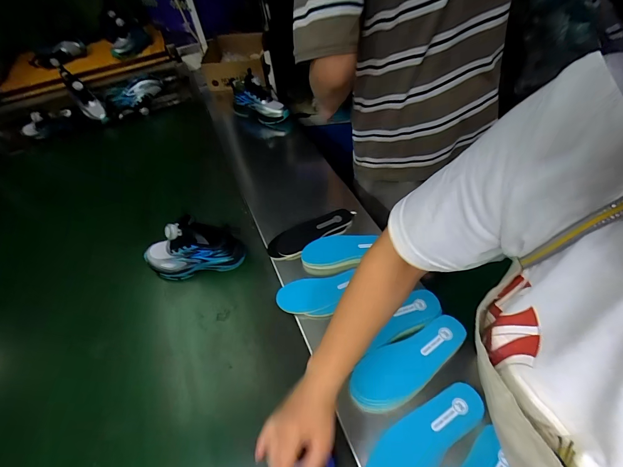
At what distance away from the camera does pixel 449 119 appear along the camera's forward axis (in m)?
0.713

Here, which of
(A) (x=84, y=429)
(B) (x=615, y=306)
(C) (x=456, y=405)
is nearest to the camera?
(B) (x=615, y=306)

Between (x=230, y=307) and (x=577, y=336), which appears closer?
(x=577, y=336)

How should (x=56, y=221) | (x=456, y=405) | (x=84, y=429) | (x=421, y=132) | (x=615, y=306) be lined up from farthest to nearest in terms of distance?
(x=56, y=221) > (x=421, y=132) > (x=84, y=429) > (x=456, y=405) > (x=615, y=306)

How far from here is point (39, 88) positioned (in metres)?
1.106

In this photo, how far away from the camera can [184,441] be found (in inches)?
19.67

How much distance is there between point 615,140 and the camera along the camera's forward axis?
15.9 cm

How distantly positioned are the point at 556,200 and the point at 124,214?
1.376m

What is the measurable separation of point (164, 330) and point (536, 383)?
0.581 metres

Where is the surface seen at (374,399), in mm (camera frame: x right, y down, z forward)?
(90, 238, 459)

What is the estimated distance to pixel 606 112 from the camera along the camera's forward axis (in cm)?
16.0

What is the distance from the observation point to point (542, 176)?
0.602ft

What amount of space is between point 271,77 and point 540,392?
44.26 inches

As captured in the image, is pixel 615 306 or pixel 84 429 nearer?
pixel 615 306

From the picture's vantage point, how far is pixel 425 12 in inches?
22.59

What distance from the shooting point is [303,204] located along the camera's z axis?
4.755ft

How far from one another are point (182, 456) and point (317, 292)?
1.068ft

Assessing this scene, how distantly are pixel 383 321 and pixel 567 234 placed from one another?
230 millimetres

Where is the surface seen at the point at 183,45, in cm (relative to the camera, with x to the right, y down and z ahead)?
(-47.4, -69.7, 118.9)

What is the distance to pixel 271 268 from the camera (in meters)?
0.671

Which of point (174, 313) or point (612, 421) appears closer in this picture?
point (612, 421)

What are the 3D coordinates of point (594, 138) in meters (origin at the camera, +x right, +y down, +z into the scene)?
(0.145, -0.049, 0.165)

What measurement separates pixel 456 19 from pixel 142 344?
828mm
